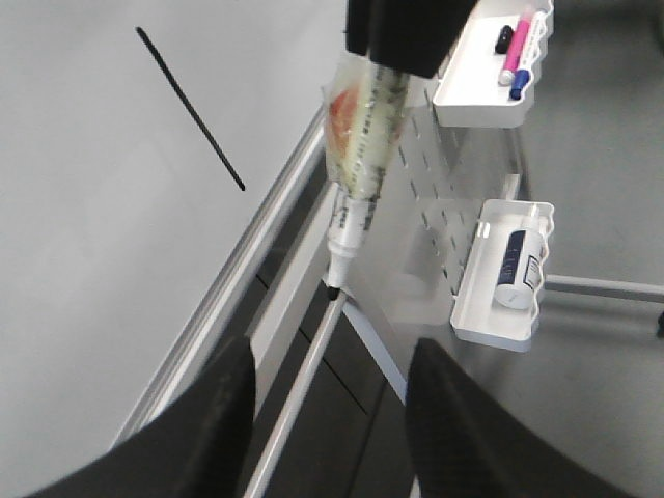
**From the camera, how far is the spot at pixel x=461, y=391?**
8.9 cm

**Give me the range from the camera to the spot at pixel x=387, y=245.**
42.4 cm

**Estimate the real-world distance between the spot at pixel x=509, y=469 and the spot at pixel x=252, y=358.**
5.2 cm

